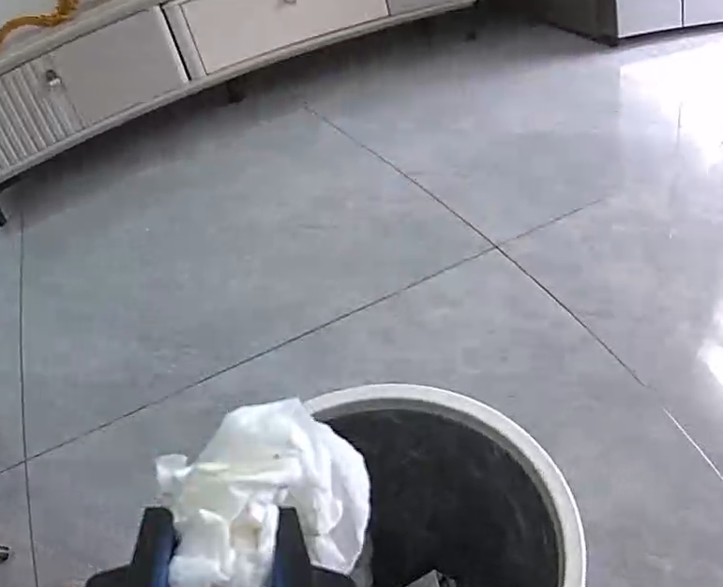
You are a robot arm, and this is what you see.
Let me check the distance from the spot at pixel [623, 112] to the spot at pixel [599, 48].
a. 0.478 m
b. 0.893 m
a.
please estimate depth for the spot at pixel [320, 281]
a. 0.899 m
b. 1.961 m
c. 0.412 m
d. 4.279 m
a.
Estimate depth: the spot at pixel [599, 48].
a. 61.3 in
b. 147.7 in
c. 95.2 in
a.
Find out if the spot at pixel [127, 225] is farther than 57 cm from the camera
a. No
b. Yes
b.
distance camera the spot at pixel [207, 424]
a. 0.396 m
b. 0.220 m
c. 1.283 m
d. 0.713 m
d.
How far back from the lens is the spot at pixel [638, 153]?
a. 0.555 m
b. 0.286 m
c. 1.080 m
c.
